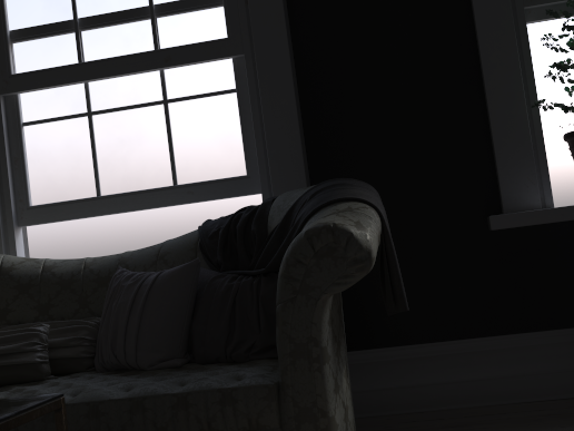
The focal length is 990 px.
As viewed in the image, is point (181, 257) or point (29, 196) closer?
point (181, 257)

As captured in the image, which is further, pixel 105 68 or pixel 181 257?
pixel 105 68

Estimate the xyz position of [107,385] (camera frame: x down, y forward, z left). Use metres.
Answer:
(0.65, 3.79, 0.69)

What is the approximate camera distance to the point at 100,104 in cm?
526

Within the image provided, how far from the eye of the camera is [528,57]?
15.8 feet

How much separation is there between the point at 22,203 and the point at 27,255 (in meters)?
0.49

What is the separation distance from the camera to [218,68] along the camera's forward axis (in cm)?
516

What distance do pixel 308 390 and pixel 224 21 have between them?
7.81 ft

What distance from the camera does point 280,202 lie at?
430 cm

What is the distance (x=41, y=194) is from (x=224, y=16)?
1.38m

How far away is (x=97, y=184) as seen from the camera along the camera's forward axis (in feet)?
17.2

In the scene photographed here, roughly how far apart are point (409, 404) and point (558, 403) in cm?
71

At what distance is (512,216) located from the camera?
4633 mm

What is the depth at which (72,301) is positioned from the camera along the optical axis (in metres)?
4.56

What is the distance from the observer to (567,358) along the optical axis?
485 cm

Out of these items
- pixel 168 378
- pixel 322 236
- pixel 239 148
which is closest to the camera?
pixel 322 236

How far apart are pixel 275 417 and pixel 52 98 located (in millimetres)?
2618

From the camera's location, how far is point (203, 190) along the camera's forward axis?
16.8ft

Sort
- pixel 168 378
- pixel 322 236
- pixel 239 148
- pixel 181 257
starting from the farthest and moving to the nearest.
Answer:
1. pixel 239 148
2. pixel 181 257
3. pixel 168 378
4. pixel 322 236

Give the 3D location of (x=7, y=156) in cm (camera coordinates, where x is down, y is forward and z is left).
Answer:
(-32, 527, 151)

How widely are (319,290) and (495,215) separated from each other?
1549 millimetres

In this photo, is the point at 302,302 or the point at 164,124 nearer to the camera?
the point at 302,302

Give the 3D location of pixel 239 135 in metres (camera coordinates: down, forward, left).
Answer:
(-0.42, 5.13, 0.25)
